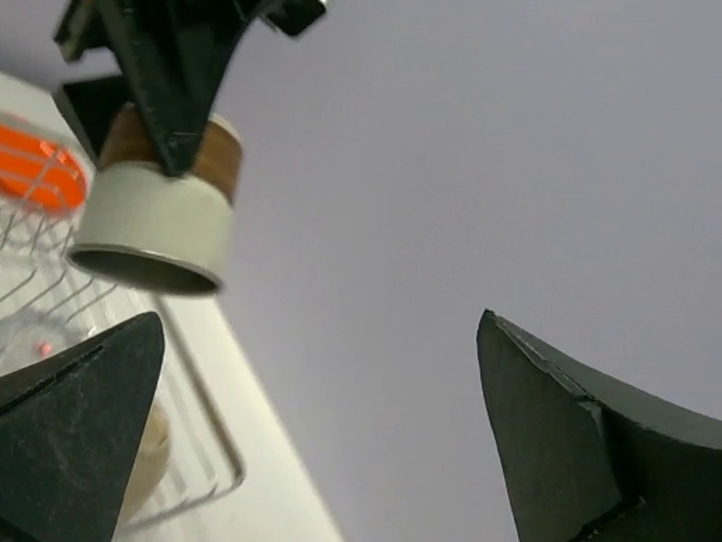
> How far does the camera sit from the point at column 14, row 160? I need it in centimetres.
It's 64.1 cm away.
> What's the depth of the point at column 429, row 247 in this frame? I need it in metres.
It's roughly 0.702 m from the lens.
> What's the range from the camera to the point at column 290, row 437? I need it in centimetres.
I'd estimate 76.2 cm.
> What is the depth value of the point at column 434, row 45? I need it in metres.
0.716 m or so.
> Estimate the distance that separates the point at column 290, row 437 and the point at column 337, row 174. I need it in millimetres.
~368 mm
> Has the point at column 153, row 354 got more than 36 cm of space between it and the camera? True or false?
false
